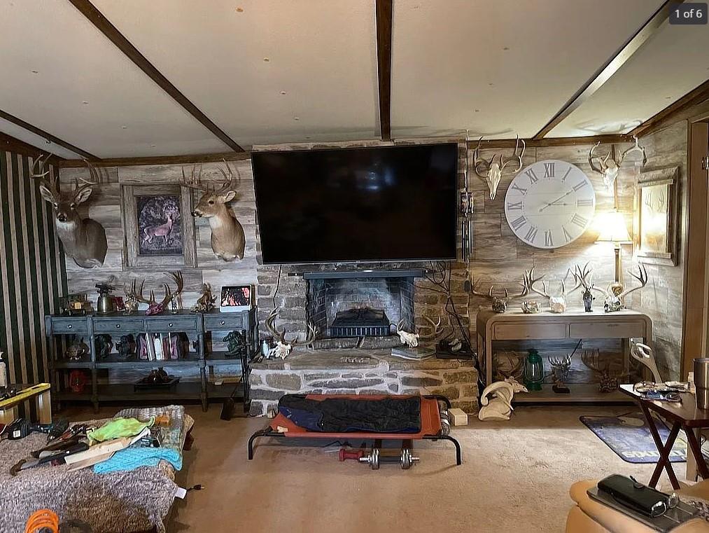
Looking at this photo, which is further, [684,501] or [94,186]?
[94,186]

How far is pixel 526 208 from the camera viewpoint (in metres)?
4.46

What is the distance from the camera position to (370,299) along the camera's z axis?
16.1ft

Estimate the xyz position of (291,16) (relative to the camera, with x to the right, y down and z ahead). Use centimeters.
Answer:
(-27, -108, 206)

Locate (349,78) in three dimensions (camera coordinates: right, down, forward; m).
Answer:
(-0.03, -1.10, 2.77)

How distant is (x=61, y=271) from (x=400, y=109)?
3.68 metres

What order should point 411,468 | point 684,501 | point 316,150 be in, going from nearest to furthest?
1. point 684,501
2. point 411,468
3. point 316,150

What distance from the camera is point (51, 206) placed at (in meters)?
4.58

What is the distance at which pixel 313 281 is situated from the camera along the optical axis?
4.73 m

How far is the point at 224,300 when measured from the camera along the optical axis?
14.9 feet

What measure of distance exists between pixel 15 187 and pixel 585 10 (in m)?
4.45

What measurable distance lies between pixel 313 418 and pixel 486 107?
2.55 meters

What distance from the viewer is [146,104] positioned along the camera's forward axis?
10.2 feet

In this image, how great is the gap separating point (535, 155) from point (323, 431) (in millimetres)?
3129

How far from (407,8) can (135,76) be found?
5.20 feet

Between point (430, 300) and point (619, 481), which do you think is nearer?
point (619, 481)

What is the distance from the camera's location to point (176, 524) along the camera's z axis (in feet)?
8.57

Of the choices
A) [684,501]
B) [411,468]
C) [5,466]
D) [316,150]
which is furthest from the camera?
[316,150]

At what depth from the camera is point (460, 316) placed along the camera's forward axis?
452 cm

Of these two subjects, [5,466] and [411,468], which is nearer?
[5,466]

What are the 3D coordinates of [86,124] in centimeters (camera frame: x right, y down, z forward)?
(-199, -106, 354)

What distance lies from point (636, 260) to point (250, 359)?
366cm

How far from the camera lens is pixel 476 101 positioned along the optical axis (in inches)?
129
